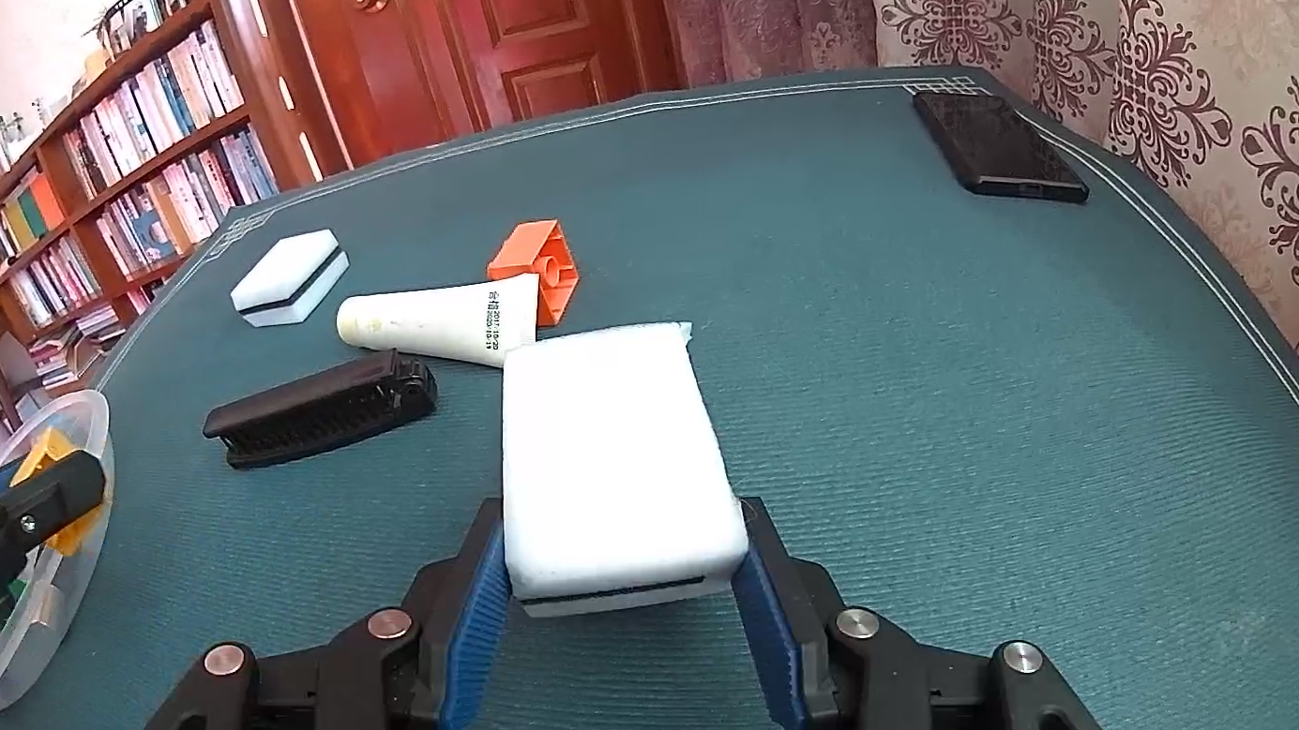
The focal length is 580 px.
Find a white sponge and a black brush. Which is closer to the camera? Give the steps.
White sponge: pixel (618, 502), depth ≈ 10.6 cm
Black brush: pixel (353, 401), depth ≈ 19.5 cm
Compare the depths: 10.6 < 19.5
Closer: white sponge
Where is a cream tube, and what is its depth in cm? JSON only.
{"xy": [483, 320], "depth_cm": 21.3}
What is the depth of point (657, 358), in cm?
13.0
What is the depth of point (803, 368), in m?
0.185
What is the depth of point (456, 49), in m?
0.982
